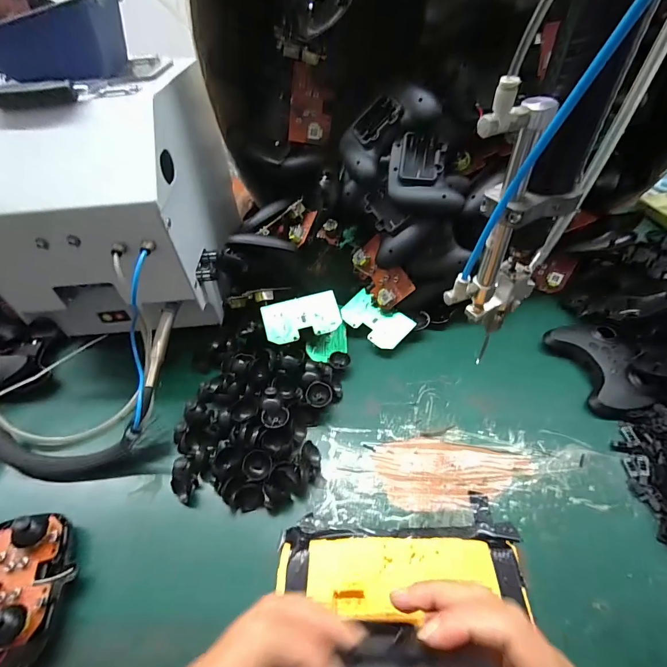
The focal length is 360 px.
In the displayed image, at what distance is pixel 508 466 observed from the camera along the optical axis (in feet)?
1.180

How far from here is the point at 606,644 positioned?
0.263m

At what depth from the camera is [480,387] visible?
0.426 metres

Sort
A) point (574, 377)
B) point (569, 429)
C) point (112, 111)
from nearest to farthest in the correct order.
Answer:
point (569, 429) → point (574, 377) → point (112, 111)

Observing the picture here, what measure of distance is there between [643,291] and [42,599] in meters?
0.710

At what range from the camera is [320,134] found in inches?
19.00

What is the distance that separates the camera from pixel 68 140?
0.488 meters

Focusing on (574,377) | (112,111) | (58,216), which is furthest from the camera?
(112,111)

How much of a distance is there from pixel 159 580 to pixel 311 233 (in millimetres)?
395

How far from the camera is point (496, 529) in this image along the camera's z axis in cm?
31.9

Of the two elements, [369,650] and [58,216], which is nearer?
[369,650]

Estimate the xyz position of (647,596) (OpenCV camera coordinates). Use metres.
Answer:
(0.246, 0.206, 0.282)

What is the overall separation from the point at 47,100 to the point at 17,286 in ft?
0.640

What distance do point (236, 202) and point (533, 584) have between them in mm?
669

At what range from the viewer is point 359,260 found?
48.7 centimetres

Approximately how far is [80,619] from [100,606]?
0.59 inches

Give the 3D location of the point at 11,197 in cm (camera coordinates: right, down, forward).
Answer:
(-39.6, -16.7, 44.3)

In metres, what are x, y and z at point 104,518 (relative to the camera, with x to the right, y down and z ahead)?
(-0.217, 0.175, 0.341)

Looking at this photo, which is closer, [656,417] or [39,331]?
[656,417]

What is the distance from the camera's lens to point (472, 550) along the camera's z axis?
0.962 ft

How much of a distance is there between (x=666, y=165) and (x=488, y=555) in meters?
0.541

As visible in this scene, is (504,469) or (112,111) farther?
(112,111)

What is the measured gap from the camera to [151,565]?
0.321 metres
